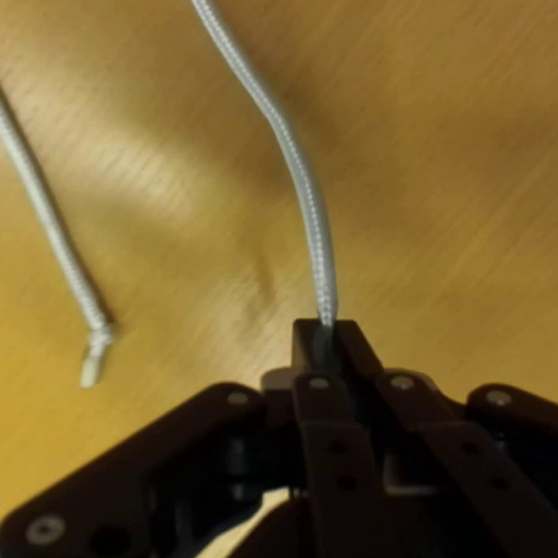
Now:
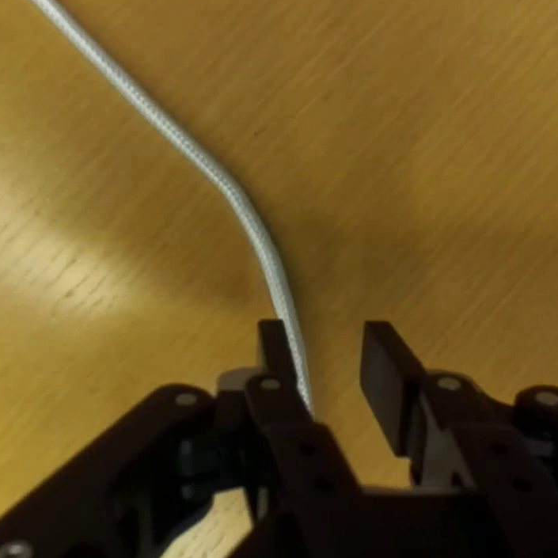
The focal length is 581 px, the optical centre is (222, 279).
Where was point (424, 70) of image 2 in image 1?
out of view
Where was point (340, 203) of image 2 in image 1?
[498, 33]
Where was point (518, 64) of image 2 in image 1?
out of view
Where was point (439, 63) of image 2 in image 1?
out of view
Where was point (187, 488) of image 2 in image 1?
on the gripper
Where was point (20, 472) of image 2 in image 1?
[221, 286]
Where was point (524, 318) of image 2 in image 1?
out of view
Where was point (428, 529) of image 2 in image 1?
on the gripper
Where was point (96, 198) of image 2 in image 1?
[277, 44]
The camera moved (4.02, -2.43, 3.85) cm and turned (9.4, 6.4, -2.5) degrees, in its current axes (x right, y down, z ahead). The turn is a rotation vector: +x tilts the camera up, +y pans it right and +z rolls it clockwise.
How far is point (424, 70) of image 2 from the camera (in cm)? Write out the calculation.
In image 1: out of view, so can't triangulate
Estimated depth ≈ 20.3 cm
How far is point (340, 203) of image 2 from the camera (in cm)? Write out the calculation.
In image 1: (498, 33)
Lens distortion: small
Without the rotation = (498, 33) rotated by (-9.4, -6.4, 2.5) degrees = (418, 157)
Parallax in x = 418 - 340 = 78 px
Pixels from centre = 418 - 222 = 196 px
Depth = (focal length * move right - pixels from centre * move ahead) / parallax = (581 * 4.02 - 196 * 3.85) / 78 = (2335.62 - 754.6) / 78 = 1581.02 / 78 = 20.3 cm
